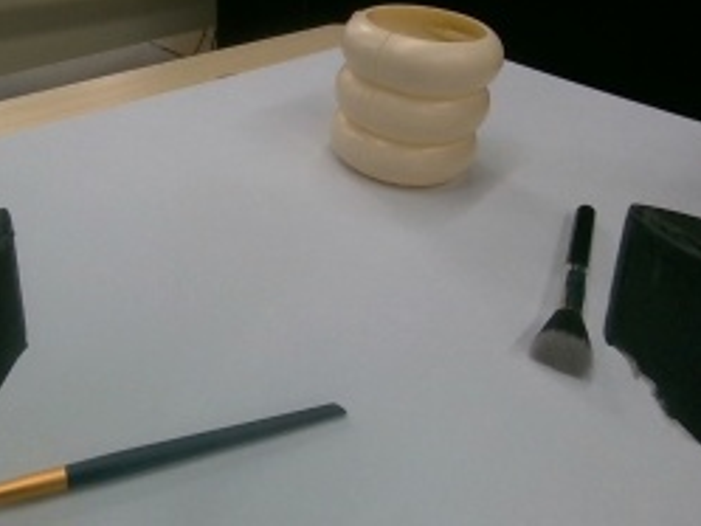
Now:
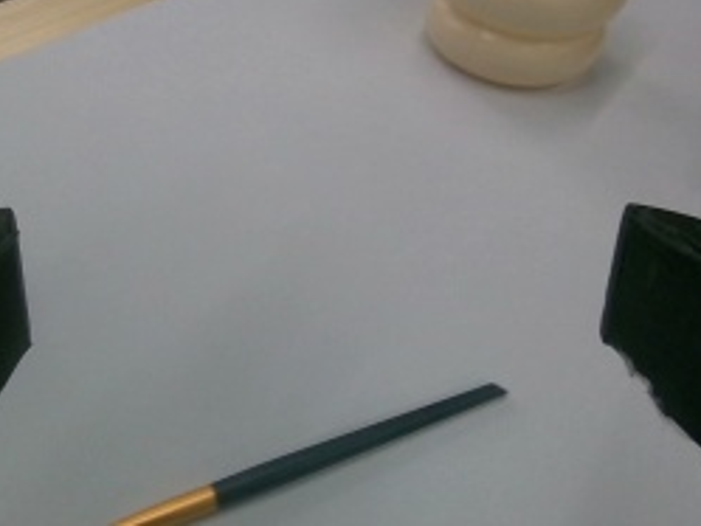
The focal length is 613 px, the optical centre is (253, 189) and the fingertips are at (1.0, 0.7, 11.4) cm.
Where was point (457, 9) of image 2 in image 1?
[352, 122]
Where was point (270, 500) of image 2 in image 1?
[117, 483]
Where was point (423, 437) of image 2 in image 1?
[266, 443]
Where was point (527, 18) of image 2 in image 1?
[403, 125]
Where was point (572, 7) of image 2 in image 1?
[441, 117]
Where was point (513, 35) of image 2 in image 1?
[397, 141]
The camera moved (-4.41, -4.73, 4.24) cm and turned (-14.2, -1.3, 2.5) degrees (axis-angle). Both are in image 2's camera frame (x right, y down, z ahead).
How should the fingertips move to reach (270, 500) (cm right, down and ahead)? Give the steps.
Match in image 1: (117, 483)
Lens distortion: small
Without the rotation = (117, 483) rotated by (14.2, 1.3, -2.5) degrees = (151, 317)
Parallax in y = 317 − 500 = -183 px
Pixels from centre = 317 − 189 = 128 px
Depth = (focal length × move down − pixels from centre × move ahead) ÷ parallax = (613 × (-4.73) − 128 × 4.24) ÷ (-183) = (-2899.49 − 542.72) ÷ (-183) = -3442.21 ÷ (-183) = 18.8 cm
Right of the camera = (x − centre x) × depth ÷ focal length = (270 − 253) × 18.8 ÷ 613 = 0.5 cm
Down from the camera = (y − centre y) × depth ÷ focal length = (500 − 189) × 18.8 ÷ 613 = 9.5 cm
From the fingertips = (right, down, depth) − fingertips = (0.5, 9.5, 18.8) − (1.0, 0.7, 11.4) = (-0.5, 8.8, 7.4) cm
Between the fingers? no
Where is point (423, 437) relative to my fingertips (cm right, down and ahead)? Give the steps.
Match in image 1: (266, 443)
Lens distortion: small
Without the rotation = (266, 443) rotated by (14.2, 1.3, -2.5) degrees = (286, 278)
Parallax in y = 278 − 437 = -159 px
Pixels from centre = 278 − 189 = 89 px
Depth = (focal length × move down − pixels from centre × move ahead) ÷ parallax = (613 × (-4.73) − 89 × 4.24) ÷ (-159) = (-2899.49 − 377.36) ÷ (-159) = -3276.85 ÷ (-159) = 20.6 cm
Right of the camera = (x − centre x) × depth ÷ focal length = (423 − 253) × 20.6 ÷ 613 = 5.7 cm
Down from the camera = (y − centre y) × depth ÷ focal length = (437 − 189) × 20.6 ÷ 613 = 8.3 cm
From the fingertips = (right, down, depth) − fingertips = (5.7, 8.3, 20.6) − (1.0, 0.7, 11.4) = (4.7, 7.6, 9.2) cm
Between the fingers? no
